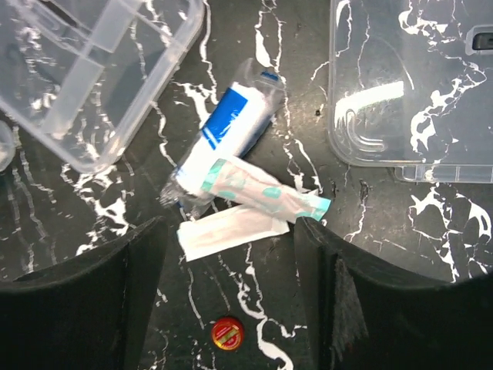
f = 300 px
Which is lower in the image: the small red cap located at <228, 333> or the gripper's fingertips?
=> the small red cap located at <228, 333>
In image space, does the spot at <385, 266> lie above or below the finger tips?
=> below
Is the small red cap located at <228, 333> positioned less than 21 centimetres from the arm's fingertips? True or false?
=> true
